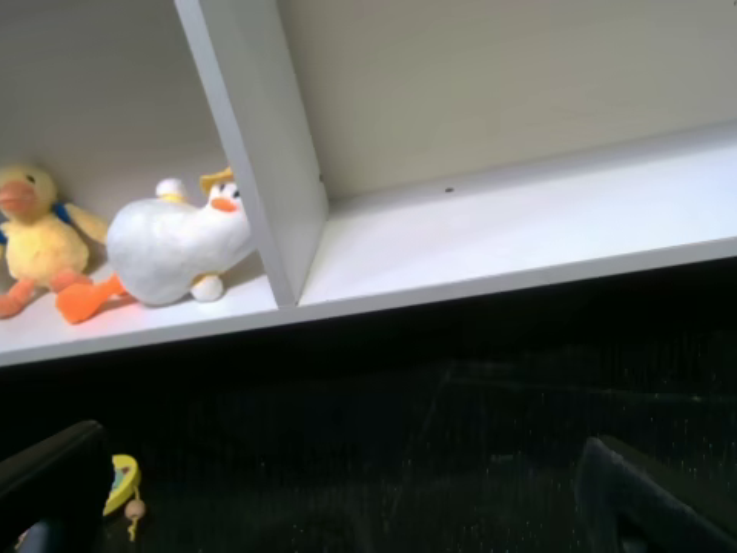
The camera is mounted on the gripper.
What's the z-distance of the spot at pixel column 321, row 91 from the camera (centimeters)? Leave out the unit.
45.1

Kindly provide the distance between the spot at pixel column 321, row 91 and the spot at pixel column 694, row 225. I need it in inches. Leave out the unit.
12.2

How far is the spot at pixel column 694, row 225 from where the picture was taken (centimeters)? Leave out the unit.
31.0

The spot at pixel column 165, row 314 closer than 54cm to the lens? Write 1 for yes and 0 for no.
1

